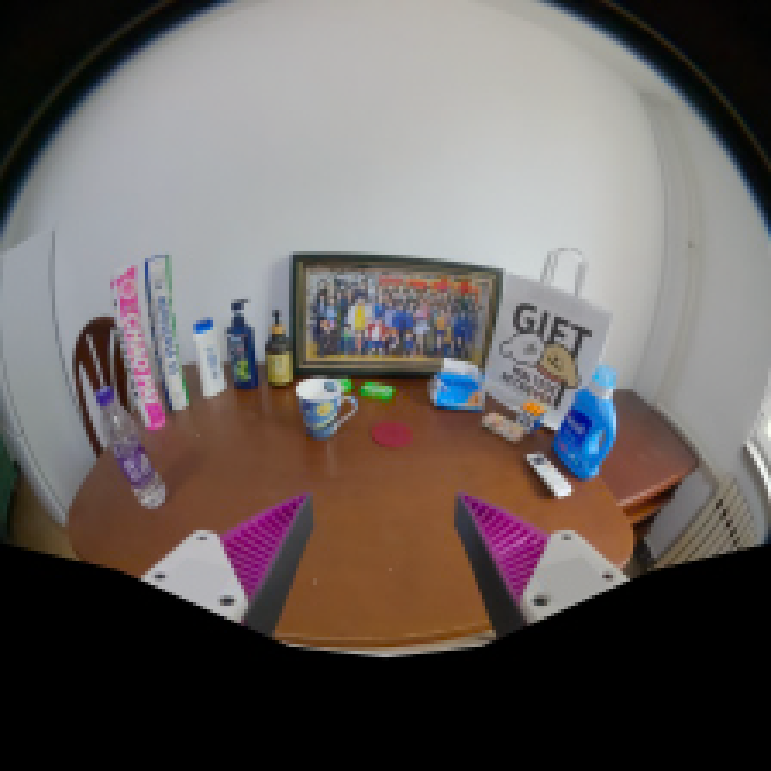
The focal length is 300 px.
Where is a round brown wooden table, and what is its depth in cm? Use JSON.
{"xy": [345, 518], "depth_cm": 44.8}
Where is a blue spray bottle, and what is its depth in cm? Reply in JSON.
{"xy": [590, 428], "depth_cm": 51.8}
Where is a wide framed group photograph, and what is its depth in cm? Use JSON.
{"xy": [390, 314], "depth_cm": 82.5}
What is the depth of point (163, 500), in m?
0.39
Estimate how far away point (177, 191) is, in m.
0.58
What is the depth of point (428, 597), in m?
0.33
